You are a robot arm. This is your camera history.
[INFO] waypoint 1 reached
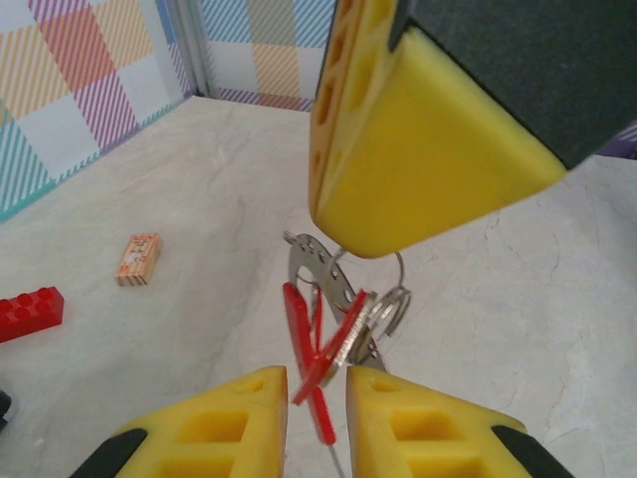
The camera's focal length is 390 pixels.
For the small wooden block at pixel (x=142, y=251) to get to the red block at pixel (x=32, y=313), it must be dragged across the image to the left.
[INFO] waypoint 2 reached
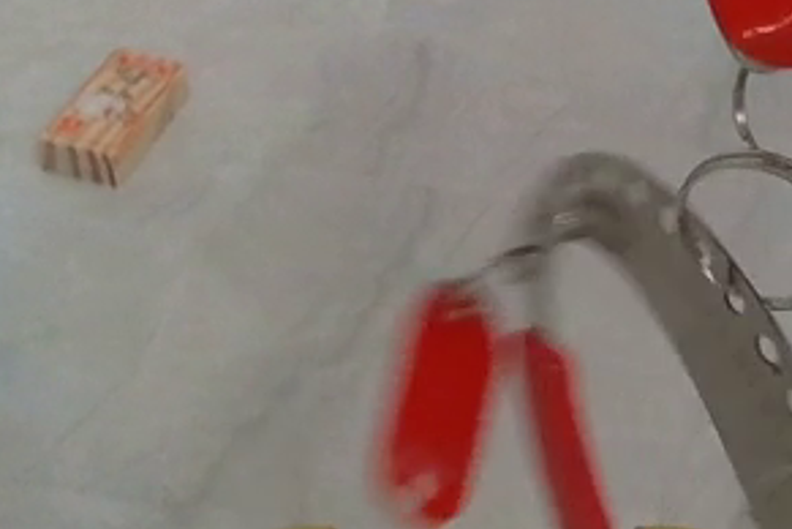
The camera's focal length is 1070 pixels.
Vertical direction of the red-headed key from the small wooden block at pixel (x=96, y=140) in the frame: down
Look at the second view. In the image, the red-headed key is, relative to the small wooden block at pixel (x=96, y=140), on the right.
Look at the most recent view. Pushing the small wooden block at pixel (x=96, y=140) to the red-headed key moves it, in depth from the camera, closer
